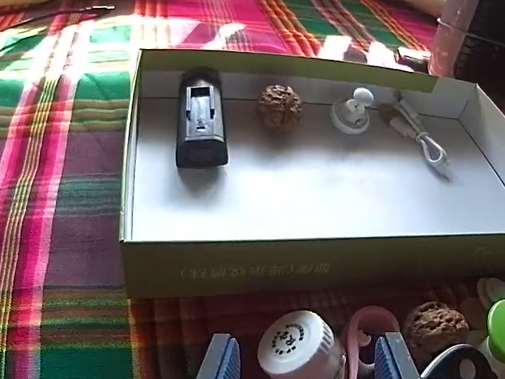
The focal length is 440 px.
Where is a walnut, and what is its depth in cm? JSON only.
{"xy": [280, 108], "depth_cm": 23.8}
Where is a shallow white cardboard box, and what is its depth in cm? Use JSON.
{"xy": [304, 207], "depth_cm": 22.0}
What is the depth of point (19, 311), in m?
0.146
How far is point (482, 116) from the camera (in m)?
0.297
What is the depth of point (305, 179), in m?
0.233
